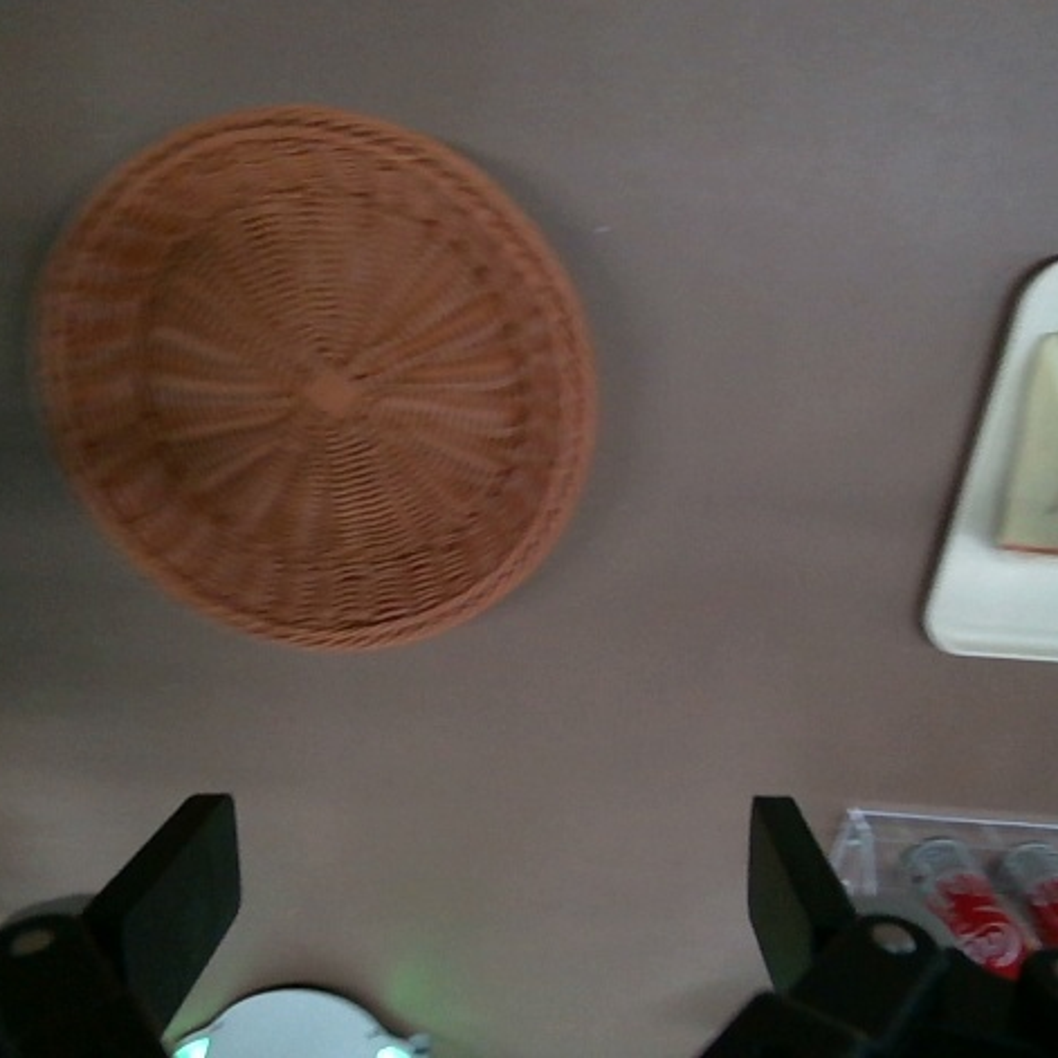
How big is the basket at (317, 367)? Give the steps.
Real size ≈ 29.2 cm
Opposite edges: (115, 174), (522, 580)
Size in pixels = sqrt((522 - 115)^2 + (580 - 174)^2) = 575 px
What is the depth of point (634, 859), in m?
0.667
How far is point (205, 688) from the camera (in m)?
0.590
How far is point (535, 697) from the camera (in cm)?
60.6
